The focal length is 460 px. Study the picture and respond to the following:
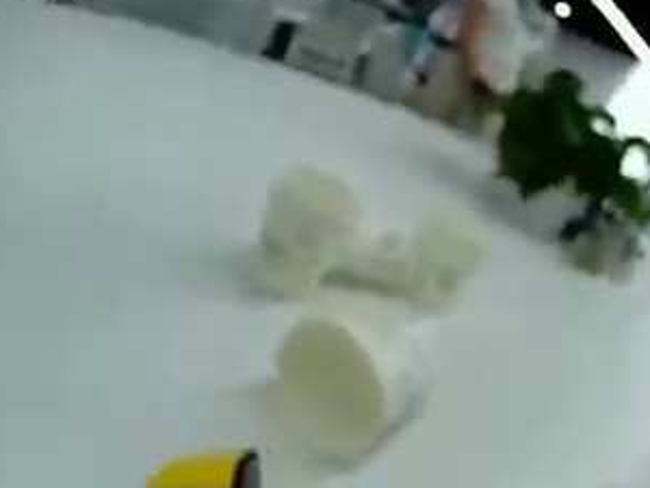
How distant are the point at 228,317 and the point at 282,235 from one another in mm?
67

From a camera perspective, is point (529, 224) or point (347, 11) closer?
point (529, 224)

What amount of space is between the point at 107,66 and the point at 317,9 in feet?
7.859

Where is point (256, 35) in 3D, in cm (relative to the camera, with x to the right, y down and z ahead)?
(-19.5, -49.8, 104.9)

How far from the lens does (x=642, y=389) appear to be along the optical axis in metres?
0.441

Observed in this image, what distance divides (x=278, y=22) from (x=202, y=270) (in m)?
2.688

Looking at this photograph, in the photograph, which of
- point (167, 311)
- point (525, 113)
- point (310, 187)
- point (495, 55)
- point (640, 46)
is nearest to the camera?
point (167, 311)

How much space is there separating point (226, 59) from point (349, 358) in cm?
86.9

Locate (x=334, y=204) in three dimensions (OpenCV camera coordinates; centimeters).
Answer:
(0.7, -2.9, 34.3)

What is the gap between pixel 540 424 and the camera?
325mm

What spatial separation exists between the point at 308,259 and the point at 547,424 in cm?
23.4

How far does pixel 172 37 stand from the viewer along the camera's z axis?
91.7 centimetres

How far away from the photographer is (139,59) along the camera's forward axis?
69.4cm

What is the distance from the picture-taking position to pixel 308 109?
0.860m

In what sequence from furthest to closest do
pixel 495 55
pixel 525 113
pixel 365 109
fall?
pixel 495 55
pixel 365 109
pixel 525 113

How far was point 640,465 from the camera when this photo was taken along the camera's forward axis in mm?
310

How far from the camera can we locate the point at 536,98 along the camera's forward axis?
29.87 inches

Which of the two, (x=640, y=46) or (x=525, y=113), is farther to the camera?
(x=640, y=46)

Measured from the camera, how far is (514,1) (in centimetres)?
137.8

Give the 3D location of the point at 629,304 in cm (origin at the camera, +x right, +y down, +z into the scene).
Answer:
(55.3, 11.4, 71.0)

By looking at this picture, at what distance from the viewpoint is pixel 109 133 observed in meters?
0.447

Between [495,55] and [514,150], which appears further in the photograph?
[495,55]

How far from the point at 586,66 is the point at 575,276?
5761 millimetres
